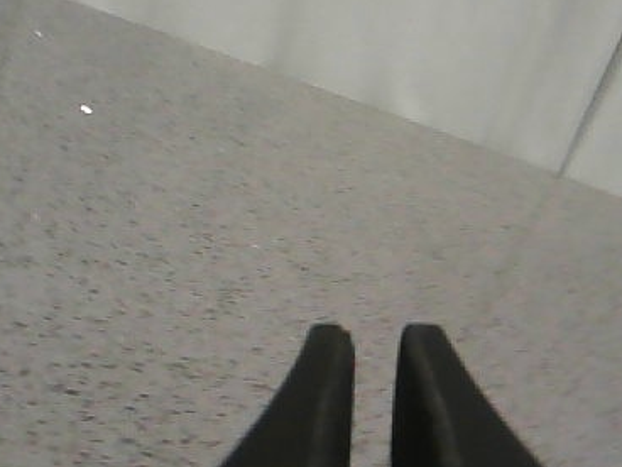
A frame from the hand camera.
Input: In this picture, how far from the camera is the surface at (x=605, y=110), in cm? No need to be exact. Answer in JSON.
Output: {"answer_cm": 64}
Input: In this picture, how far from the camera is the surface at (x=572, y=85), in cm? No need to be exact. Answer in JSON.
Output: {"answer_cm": 63}
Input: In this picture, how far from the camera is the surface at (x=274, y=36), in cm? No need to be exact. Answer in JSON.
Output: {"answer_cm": 61}
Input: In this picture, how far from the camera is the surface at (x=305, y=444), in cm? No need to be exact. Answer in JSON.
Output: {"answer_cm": 8}
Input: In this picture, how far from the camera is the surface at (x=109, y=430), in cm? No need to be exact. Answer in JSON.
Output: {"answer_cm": 25}
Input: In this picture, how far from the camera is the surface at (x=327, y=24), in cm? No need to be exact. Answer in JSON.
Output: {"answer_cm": 62}
